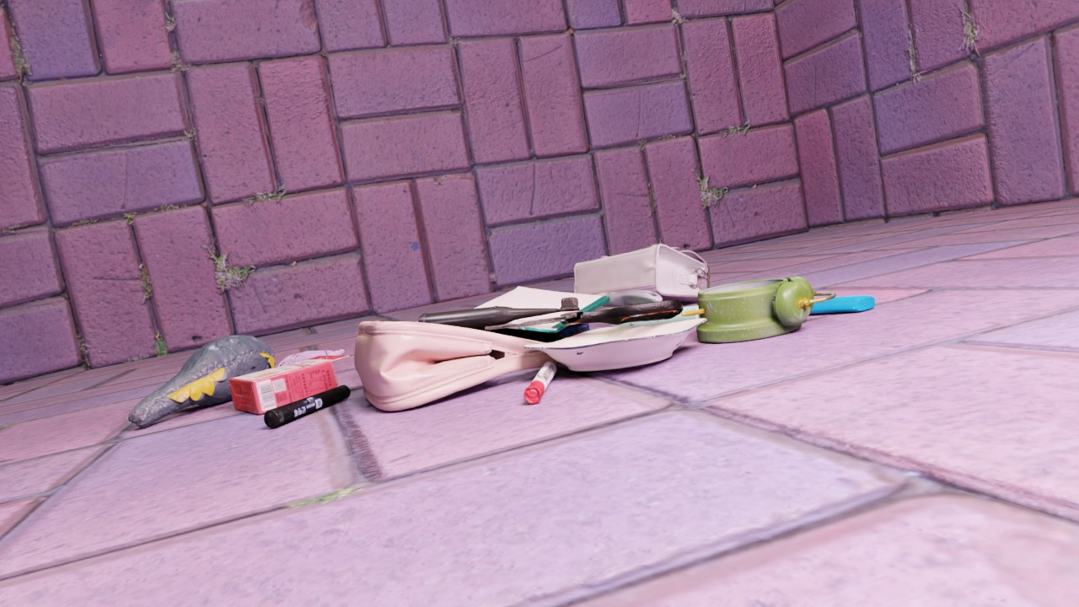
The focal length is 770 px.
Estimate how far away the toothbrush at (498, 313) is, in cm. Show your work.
Edge pixels: (417, 321), (577, 304)
True size across the line of sight ≈ 19.9 cm
Apparent size = √((577 − 417)² + (321 − 304)²) = 161 px
Depth = focal length × true size ÷ apparent size = 770 × 19.9 ÷ 161 = 95.2 cm
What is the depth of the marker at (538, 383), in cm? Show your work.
Edge pixels: (551, 361), (527, 404)
True size across the line of sight ≈ 4.8 cm
Apparent size = √((551 − 527)² + (404 − 361)²) = 49 px
Depth = focal length × true size ÷ apparent size = 770 × 4.8 ÷ 49 = 75.4 cm
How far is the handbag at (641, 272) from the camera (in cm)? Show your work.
Edge pixels: (573, 268), (709, 273)
True size across the line of sight ≈ 23.6 cm
Apparent size = √((709 − 573)² + (273 − 268)²) = 136 px
Depth = focal length × true size ÷ apparent size = 770 × 23.6 ÷ 136 = 133.6 cm
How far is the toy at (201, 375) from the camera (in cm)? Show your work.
Edge pixels: (138, 428), (254, 337)
True size across the line of sight ≈ 21.9 cm
Apparent size = √((254 − 138)² + (428 − 337)²) = 147 px
Depth = focal length × true size ÷ apparent size = 770 × 21.9 ÷ 147 = 114.7 cm
